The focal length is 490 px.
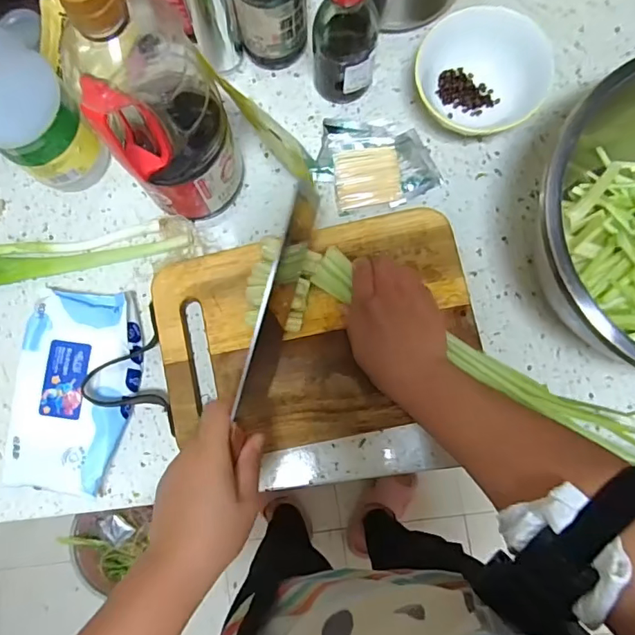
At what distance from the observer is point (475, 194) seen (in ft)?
1.70

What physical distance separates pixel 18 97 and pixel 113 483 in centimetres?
36.6

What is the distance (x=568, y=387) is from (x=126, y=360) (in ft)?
1.41

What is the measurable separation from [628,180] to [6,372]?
0.66 m

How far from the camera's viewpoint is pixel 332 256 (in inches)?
18.29

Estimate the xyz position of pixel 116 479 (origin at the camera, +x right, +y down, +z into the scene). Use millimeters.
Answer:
(-204, 164, 472)

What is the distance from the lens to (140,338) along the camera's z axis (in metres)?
0.48

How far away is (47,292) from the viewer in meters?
0.48

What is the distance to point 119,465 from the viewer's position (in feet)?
1.55

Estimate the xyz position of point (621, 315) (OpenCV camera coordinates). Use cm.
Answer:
(27.2, 0.0, 46.5)

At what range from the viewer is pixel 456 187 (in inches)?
20.43

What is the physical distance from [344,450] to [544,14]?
19.76 inches

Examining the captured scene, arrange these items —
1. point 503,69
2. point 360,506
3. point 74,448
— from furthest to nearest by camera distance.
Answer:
point 360,506 > point 503,69 > point 74,448

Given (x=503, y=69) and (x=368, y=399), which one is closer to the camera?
(x=368, y=399)

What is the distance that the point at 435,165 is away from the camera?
0.52 metres

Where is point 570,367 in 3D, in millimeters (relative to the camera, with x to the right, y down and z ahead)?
(242, 50, 492)

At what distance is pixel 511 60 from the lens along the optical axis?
0.50 m

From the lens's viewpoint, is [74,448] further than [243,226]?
No

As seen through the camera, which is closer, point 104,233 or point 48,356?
point 48,356

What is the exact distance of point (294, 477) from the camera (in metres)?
0.47

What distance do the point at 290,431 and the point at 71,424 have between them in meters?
0.21

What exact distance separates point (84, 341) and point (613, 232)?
512mm

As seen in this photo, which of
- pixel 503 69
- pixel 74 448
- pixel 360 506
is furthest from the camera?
pixel 360 506
